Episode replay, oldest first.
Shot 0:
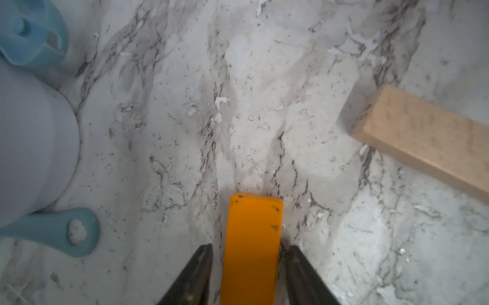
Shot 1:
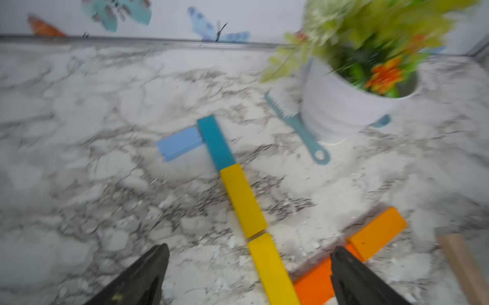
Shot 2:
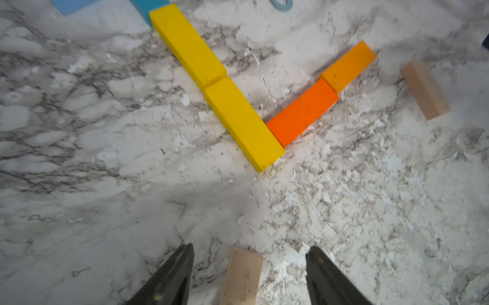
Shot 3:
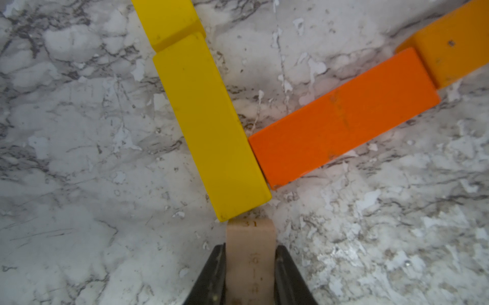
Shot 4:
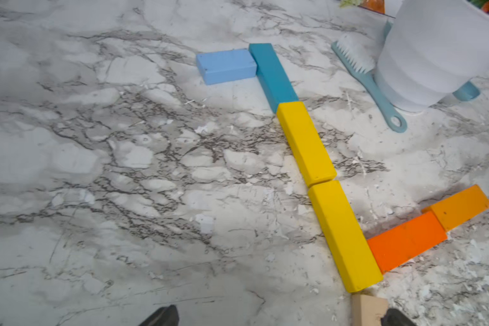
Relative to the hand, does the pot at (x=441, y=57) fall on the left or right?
right
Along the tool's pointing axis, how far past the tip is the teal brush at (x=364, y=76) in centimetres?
27.7cm
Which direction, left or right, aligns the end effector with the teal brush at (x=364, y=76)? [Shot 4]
right
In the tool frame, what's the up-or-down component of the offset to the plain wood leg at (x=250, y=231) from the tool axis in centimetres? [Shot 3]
1.7cm up
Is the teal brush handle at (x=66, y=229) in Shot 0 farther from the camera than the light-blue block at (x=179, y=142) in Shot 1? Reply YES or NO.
NO
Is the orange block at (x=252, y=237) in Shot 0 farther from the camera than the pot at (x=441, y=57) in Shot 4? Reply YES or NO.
NO
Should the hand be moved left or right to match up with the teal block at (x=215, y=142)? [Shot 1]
left
